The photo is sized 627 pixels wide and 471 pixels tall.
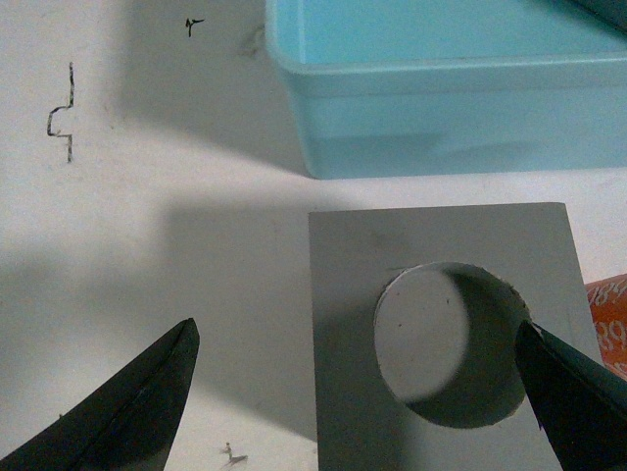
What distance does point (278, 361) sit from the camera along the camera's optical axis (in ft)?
0.66

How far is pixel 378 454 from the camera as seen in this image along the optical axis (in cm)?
11.3

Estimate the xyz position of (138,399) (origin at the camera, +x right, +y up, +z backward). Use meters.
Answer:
(-0.033, -0.030, -0.072)

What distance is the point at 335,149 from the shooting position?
18.5cm

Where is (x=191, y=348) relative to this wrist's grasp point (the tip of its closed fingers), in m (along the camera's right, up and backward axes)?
(-0.039, -0.006, 0.004)

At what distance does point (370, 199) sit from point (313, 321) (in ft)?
0.37

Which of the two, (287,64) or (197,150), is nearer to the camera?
(287,64)

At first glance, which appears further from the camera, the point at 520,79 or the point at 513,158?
the point at 513,158

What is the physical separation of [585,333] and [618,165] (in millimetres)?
146

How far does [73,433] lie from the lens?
0.06 meters

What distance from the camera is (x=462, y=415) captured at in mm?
119

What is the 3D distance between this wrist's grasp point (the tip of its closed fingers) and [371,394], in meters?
0.03

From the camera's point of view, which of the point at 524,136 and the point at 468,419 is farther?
the point at 524,136

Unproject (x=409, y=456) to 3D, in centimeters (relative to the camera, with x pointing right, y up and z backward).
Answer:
(2.8, -6.3, -11.3)

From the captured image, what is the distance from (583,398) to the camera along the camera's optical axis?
7.7 centimetres

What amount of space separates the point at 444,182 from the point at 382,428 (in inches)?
5.91

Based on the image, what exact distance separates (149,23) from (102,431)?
27.7cm

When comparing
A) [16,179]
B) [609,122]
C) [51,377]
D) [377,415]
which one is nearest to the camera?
[377,415]

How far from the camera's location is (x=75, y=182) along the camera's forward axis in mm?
229

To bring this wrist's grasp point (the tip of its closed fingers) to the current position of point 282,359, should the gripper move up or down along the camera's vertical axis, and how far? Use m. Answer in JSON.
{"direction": "down", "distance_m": 0.039}

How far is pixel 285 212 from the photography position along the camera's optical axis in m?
0.22

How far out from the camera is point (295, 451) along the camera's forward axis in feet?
0.62

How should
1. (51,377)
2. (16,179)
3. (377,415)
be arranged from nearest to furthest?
(377,415)
(51,377)
(16,179)

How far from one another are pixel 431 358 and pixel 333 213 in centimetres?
6.0

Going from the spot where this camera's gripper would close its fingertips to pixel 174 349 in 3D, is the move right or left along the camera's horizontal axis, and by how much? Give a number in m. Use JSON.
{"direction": "left", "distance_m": 0.039}

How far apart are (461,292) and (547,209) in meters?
0.04

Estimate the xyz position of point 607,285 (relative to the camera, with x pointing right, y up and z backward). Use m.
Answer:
(0.126, -0.019, -0.165)
